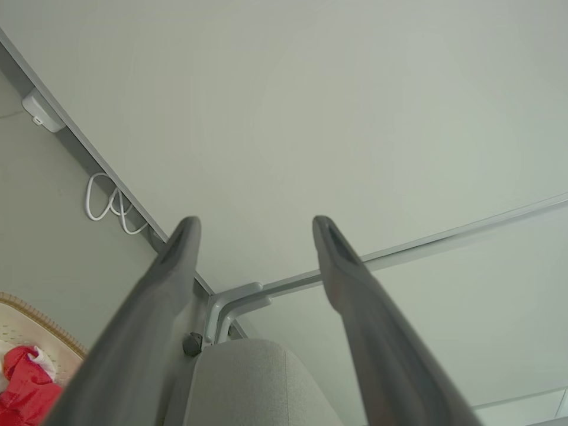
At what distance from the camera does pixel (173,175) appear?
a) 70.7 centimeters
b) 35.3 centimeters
a) 70.7 centimeters

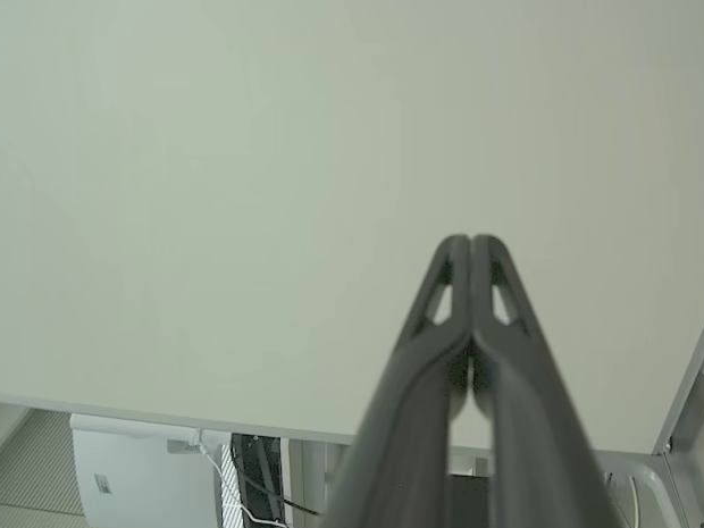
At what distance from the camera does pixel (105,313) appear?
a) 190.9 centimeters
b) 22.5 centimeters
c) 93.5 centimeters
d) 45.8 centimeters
c) 93.5 centimeters

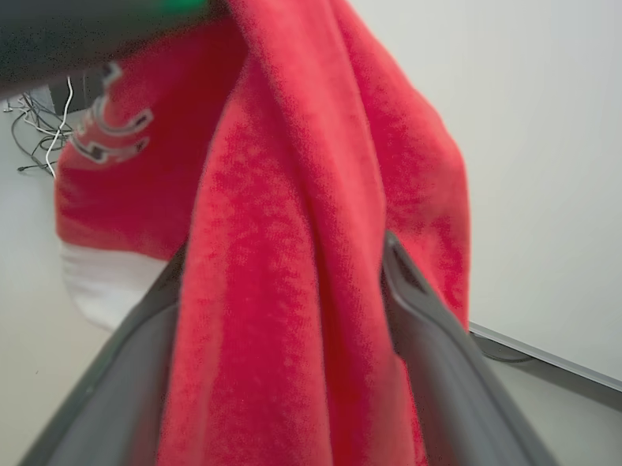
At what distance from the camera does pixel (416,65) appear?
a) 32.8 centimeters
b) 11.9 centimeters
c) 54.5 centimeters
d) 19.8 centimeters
c) 54.5 centimeters

